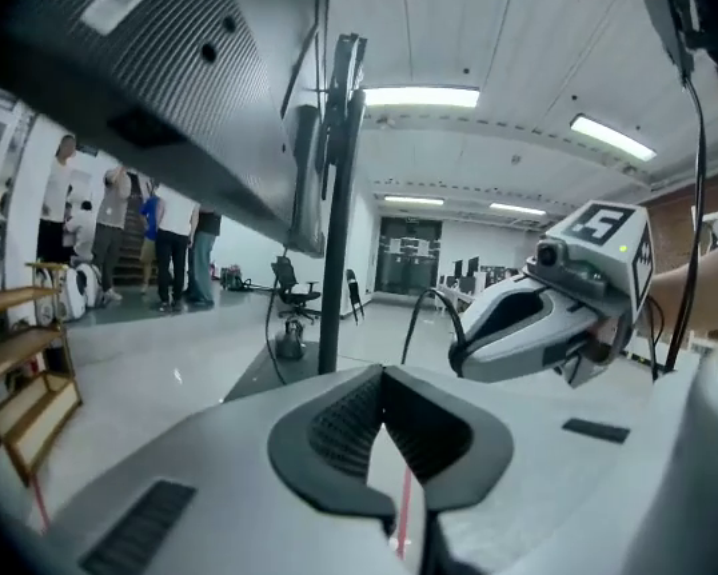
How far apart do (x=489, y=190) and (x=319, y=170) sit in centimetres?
433.2

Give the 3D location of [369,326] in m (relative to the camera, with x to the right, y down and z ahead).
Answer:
(0.165, 0.665, 3.421)

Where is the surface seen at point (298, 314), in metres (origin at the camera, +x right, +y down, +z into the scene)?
(-1.082, 0.481, 3.559)

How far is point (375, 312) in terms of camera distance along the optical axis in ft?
14.88

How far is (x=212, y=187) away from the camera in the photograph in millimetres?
137

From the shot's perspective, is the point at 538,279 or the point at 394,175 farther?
the point at 394,175

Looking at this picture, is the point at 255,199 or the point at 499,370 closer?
the point at 499,370

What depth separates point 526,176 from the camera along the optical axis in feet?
8.09

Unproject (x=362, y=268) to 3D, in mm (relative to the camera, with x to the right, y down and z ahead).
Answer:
(69, -412, 4407)

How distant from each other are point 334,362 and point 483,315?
1.520ft

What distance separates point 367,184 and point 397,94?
9.315ft

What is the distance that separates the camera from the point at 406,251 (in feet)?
17.63

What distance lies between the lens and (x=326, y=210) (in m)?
3.55

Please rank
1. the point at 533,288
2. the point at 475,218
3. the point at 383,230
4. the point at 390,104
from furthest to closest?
1. the point at 383,230
2. the point at 475,218
3. the point at 390,104
4. the point at 533,288

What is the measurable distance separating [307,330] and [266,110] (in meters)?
2.97

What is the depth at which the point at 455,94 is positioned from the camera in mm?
1071

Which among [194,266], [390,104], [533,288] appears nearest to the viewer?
[533,288]

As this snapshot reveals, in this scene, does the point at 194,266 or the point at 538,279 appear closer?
the point at 538,279

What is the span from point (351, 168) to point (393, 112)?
2307 millimetres

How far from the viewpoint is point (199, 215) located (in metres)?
2.05

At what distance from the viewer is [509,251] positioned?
451.7 centimetres

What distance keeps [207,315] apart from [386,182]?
13.019ft

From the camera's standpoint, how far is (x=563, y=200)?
274.4 centimetres
